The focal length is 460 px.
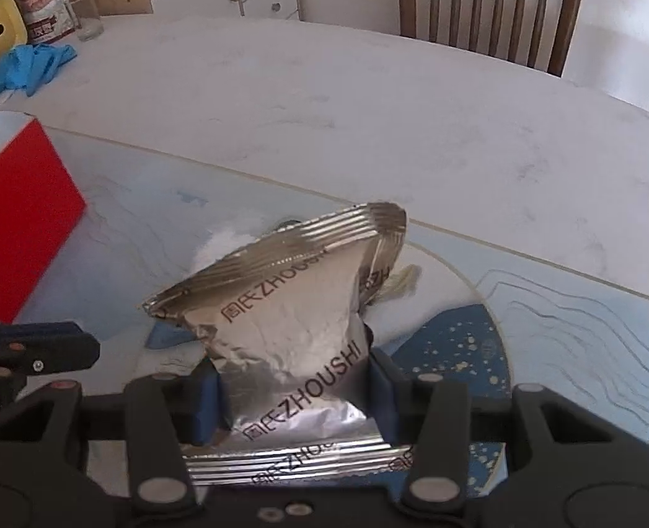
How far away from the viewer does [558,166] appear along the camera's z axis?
0.38 meters

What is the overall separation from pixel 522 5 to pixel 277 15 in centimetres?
63.9

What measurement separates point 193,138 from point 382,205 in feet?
1.14

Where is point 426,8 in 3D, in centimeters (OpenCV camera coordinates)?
(26.3, -63.2, 101.0)

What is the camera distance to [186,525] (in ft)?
0.17

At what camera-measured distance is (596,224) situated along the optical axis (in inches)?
13.37

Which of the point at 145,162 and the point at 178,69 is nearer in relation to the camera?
the point at 145,162

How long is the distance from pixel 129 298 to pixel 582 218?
0.37m

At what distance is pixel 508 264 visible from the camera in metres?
0.32

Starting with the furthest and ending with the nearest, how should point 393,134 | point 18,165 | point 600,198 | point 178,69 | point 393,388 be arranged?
point 178,69 > point 393,134 > point 600,198 > point 18,165 > point 393,388

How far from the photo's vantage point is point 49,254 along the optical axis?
0.35m

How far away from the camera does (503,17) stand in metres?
0.96

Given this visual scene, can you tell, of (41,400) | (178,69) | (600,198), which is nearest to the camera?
(41,400)

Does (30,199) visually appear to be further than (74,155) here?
No

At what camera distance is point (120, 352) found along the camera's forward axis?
29.7 cm

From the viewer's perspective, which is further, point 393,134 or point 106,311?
point 393,134

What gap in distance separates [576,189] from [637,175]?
0.280ft

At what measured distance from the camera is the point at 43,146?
12.31 inches

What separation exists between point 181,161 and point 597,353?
38.8 cm

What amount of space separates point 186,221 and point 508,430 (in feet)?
1.08

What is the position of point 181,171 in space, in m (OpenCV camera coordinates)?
(-0.132, -0.085, 0.408)

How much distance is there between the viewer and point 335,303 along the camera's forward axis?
128mm

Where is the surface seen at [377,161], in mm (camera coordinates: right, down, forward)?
(47, -90, 397)
